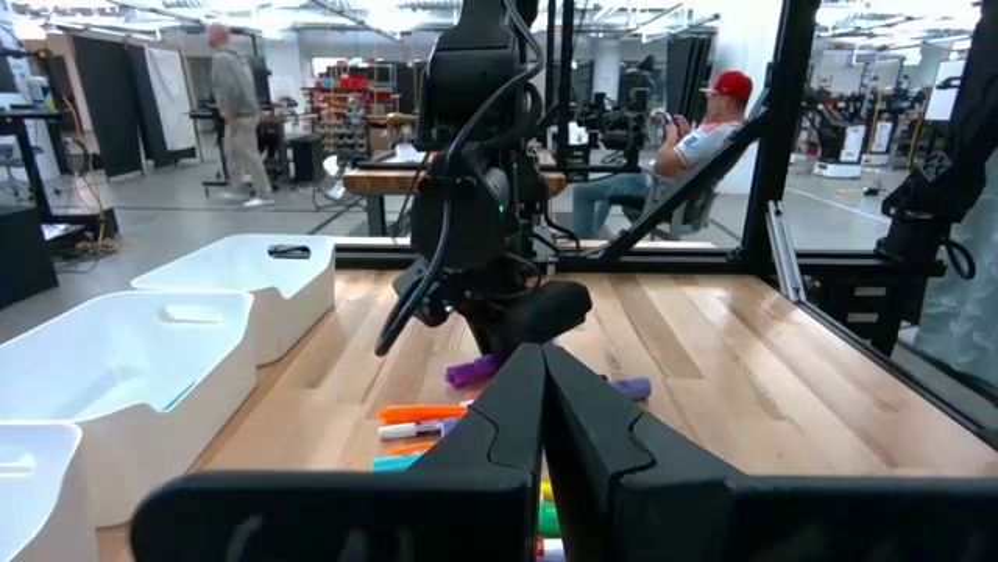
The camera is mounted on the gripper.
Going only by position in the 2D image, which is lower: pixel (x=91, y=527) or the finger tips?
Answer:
pixel (x=91, y=527)
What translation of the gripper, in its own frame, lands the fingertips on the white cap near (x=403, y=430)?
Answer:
left 8.8 centimeters, down 18.4 centimeters, forward 23.4 centimeters
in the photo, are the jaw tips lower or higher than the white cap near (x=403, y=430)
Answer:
higher
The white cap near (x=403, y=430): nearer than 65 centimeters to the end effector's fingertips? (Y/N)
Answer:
Y
